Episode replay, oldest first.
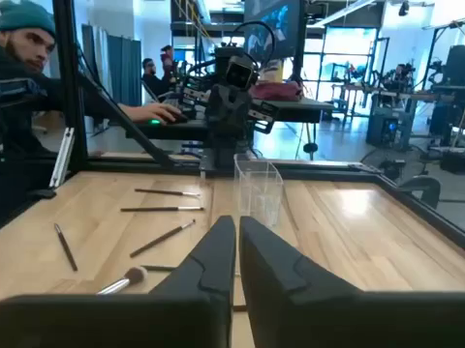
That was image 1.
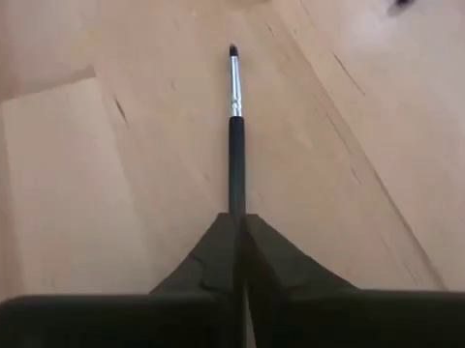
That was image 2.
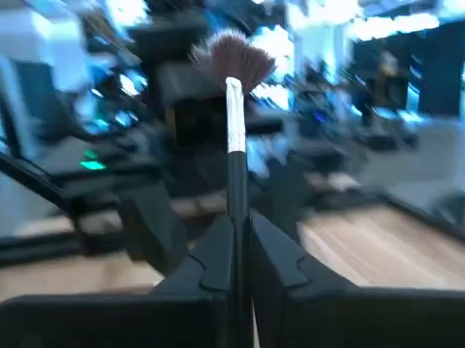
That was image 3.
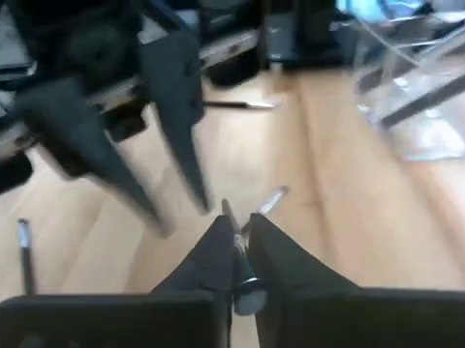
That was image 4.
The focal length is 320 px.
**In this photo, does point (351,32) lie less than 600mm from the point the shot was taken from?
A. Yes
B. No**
A. Yes

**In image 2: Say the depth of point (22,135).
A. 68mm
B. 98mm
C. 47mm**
B. 98mm

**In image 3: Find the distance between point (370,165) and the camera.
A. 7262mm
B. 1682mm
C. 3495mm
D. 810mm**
C. 3495mm

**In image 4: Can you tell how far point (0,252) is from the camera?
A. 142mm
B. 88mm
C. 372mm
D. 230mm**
D. 230mm

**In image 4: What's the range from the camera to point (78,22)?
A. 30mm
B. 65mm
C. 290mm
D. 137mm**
D. 137mm

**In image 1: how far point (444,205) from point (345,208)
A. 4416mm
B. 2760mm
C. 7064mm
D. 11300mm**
B. 2760mm

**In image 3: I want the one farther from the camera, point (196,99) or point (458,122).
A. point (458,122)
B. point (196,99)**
A. point (458,122)

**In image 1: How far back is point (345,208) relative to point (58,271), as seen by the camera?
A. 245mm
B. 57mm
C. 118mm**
A. 245mm

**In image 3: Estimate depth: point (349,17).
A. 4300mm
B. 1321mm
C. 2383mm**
A. 4300mm

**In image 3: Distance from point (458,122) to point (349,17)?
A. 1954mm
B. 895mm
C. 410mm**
A. 1954mm

